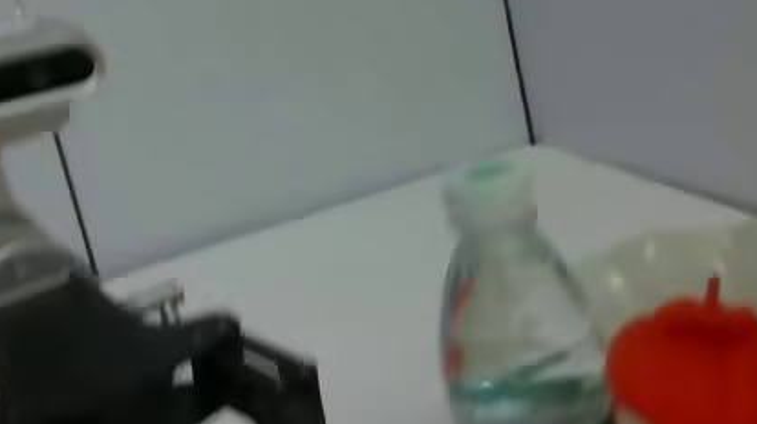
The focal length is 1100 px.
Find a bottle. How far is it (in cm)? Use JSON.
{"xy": [520, 346], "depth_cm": 39.1}
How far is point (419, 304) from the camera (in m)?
0.725
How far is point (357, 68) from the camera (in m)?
0.946
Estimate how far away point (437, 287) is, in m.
0.745
